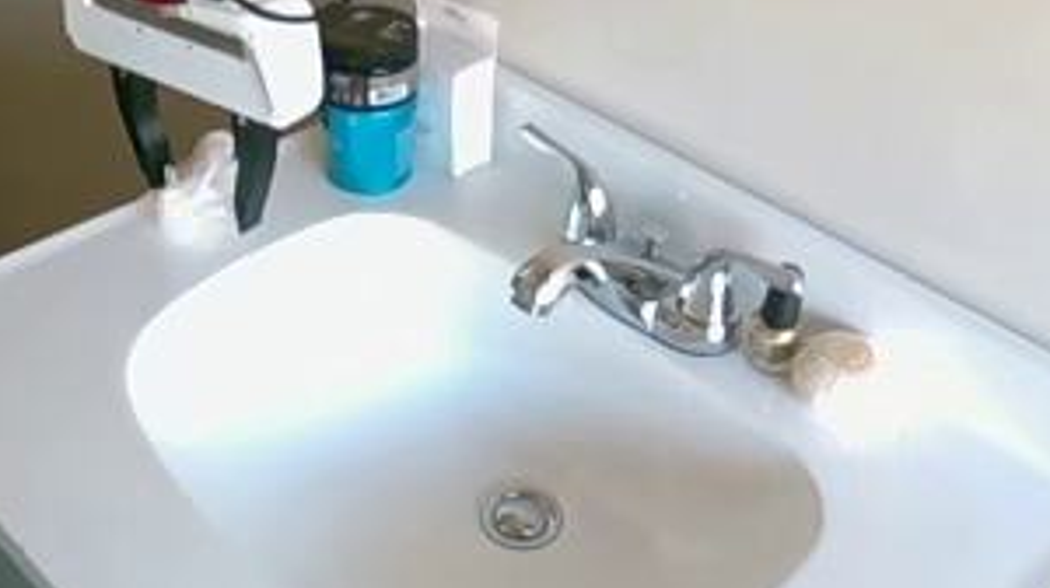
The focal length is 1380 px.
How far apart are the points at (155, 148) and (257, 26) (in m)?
0.185
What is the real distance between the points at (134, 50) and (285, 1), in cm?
12.9
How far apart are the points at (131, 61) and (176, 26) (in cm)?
5.8
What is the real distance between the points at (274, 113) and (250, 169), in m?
0.067
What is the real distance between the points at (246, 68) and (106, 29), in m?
0.127
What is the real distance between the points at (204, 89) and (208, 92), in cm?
0.3
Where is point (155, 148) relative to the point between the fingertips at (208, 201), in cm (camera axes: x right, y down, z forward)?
-3.5, -3.5, 0.1
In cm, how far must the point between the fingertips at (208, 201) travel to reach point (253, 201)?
5.6
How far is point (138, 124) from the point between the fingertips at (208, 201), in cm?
6.9
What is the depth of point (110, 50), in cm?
89.1
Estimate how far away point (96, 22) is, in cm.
88.7
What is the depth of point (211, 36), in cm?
82.4
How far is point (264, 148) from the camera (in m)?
0.870
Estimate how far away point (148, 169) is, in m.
0.938
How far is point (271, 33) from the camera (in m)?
0.789
